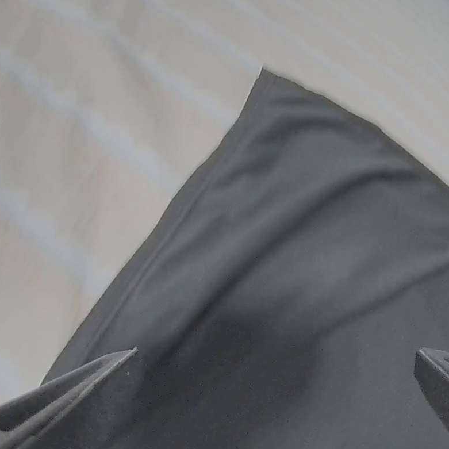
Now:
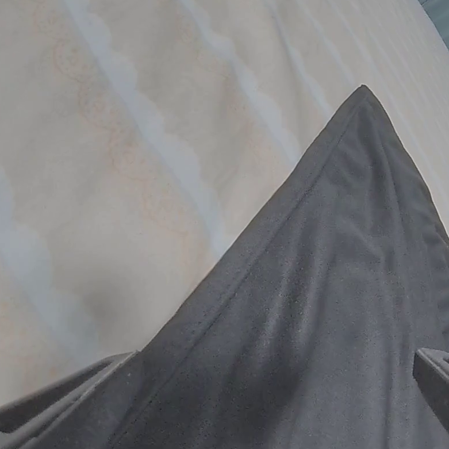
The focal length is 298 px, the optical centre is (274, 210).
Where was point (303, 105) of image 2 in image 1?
[164, 108]
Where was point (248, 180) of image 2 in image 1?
[110, 211]
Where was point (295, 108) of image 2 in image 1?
[151, 118]
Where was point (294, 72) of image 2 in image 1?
[149, 80]
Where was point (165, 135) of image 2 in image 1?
[31, 209]
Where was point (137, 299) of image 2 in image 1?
[43, 339]
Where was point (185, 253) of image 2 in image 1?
[68, 294]
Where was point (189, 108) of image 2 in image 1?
[45, 176]
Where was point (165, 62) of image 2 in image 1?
[19, 148]
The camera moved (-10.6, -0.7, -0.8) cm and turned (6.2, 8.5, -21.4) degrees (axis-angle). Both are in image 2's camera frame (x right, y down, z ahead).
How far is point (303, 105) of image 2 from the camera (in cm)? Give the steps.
In image 1: (164, 108)
Lens distortion: too large to triangulate
Depth by eye ≈ 21.6 cm
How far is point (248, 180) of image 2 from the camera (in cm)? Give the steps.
In image 1: (110, 211)
Lens distortion: too large to triangulate
Depth by eye ≈ 16.2 cm
